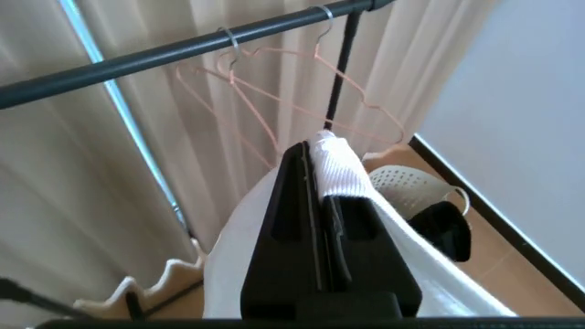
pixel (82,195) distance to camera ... 29 inches
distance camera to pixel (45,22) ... 18 inches
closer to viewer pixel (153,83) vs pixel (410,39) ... Pixel (153,83)
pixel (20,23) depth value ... 18 inches
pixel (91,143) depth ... 27 inches
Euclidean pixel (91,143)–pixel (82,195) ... 6 inches
